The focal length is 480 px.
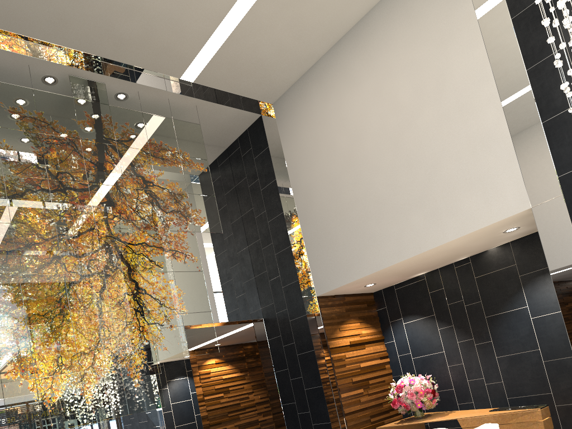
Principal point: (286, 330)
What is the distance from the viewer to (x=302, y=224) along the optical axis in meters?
7.30

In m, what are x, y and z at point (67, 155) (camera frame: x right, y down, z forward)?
(-2.61, -2.08, 5.74)

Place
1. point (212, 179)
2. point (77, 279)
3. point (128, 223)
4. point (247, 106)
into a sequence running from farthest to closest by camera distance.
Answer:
1. point (212, 179)
2. point (247, 106)
3. point (128, 223)
4. point (77, 279)

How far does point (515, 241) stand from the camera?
20.3 ft

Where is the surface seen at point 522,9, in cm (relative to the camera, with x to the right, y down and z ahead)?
(230, -312, 469)

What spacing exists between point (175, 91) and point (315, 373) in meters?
4.53

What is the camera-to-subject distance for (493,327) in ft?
21.4

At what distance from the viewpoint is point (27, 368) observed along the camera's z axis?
496 centimetres

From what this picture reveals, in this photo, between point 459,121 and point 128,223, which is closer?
point 459,121

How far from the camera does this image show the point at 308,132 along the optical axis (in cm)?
702

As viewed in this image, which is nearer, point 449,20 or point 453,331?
point 449,20

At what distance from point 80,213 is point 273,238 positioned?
10.2 feet

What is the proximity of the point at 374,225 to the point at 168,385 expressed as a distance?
3.61 m

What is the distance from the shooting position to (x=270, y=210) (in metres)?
7.84

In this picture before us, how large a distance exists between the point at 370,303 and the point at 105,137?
15.0 feet

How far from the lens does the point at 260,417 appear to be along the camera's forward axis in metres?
11.3

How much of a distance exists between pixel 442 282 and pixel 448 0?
344cm

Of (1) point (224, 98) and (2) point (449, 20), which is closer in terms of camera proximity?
(2) point (449, 20)

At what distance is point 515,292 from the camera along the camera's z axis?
625cm

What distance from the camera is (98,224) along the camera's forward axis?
579 cm

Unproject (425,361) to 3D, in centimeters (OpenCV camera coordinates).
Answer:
(214, 48, 738)

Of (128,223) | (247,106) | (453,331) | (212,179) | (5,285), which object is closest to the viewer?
(5,285)

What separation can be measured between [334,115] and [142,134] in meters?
2.62
